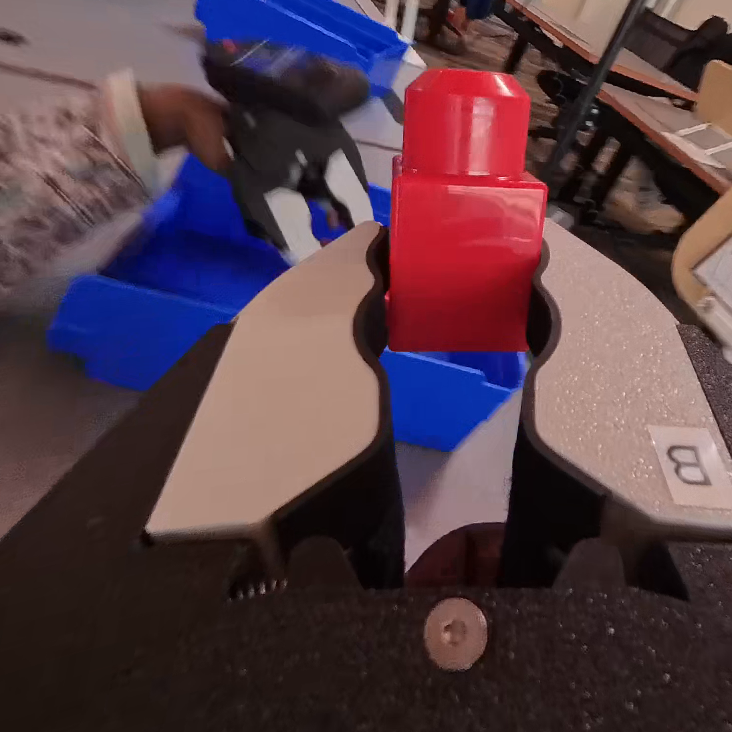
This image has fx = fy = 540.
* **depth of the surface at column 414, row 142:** 4.0 in
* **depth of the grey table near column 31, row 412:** 14.9 in
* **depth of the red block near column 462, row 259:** 4.2 in
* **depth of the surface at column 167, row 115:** 14.2 in
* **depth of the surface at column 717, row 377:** 3.0 in
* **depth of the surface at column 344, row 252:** 4.4 in
